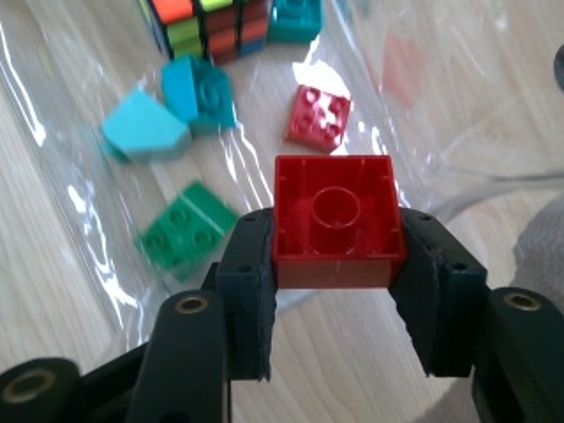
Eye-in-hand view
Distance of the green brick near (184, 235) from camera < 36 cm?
yes
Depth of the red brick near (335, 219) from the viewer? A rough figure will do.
The camera is 10 cm from the red brick near (335, 219).
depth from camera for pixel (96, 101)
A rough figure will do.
That's 21 cm.
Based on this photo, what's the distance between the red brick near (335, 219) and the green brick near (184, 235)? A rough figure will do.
I'd say 11 cm.
